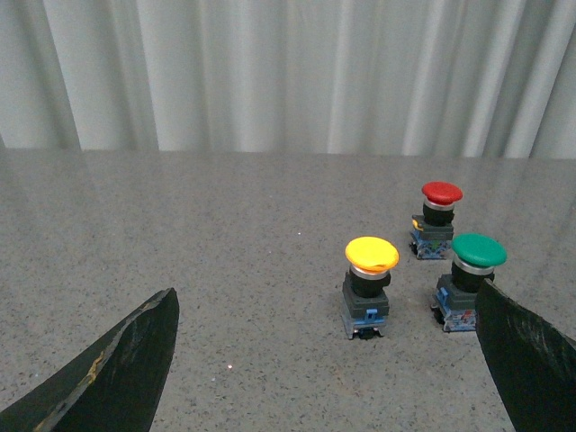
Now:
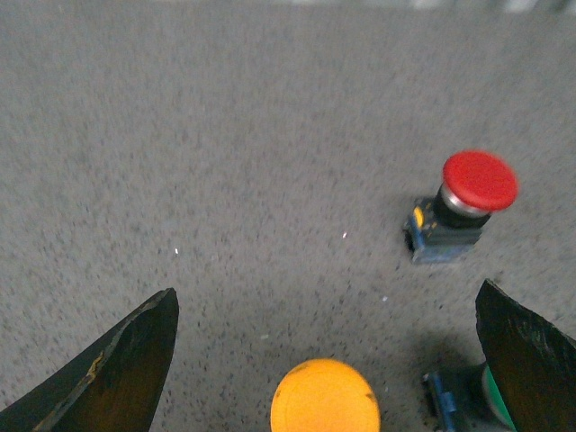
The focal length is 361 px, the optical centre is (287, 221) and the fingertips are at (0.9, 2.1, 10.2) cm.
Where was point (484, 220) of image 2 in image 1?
[452, 214]
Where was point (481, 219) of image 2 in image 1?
[449, 212]
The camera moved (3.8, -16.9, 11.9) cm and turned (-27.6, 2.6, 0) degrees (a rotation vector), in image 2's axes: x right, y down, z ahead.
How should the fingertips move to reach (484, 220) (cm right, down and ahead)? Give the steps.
Same point in image 1: (452, 214)
Lens distortion: small
Corrected for the turn = (452, 214) rotated by (27.6, -2.6, 0) degrees = (453, 26)
Parallax in y = 26 - 220 = -194 px
Pixels from centre = 26 - 221 = -195 px
Depth = (focal length × move down - pixels from centre × move ahead) / parallax = (361 × (-16.9) - (-195) × 11.9) / (-194) = (-6100.9 - (-2320.5)) / (-194) = -3780.4 / (-194) = 19.5 cm
Right of the camera ≈ 10.8 cm
Down from the camera ≈ 0.0 cm
Offset = (right, down, depth) - fingertips = (10.8, 0.0, 19.5) - (0.9, 2.1, 10.2) = (9.9, -2.1, 9.3) cm
Between the fingers? no
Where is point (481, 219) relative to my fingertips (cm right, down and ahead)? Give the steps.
Same point in image 1: (449, 212)
Lens distortion: small
Corrected for the turn = (449, 212) rotated by (27.6, -2.6, 0) degrees = (451, 23)
Parallax in y = 23 - 219 = -196 px
Pixels from centre = 23 - 221 = -198 px
Depth = (focal length × move down - pixels from centre × move ahead) / parallax = (361 × (-16.9) - (-198) × 11.9) / (-196) = (-6100.9 - (-2356.2)) / (-196) = -3744.7 / (-196) = 19.1 cm
Right of the camera = (x - centre x) × depth / focal length = (481 - 287) × 19.1 / 361 = 10.3 cm
Down from the camera = (y - centre y) × depth / focal length = (219 - 221) × 19.1 / 361 = -0.1 cm
Offset = (right, down, depth) - fingertips = (10.3, -0.1, 19.1) - (0.9, 2.1, 10.2) = (9.4, -2.2, 8.9) cm
Between the fingers? no
